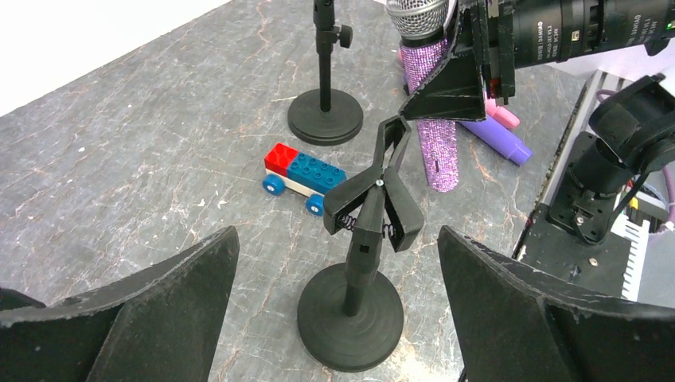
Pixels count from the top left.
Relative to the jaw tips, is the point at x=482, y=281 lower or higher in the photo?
lower
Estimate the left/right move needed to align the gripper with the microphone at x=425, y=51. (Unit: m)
0.072 metres right
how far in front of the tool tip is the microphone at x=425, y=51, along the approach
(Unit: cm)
19.3 centimetres
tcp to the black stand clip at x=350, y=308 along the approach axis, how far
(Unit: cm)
4.1 centimetres
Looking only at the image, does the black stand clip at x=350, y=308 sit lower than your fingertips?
yes
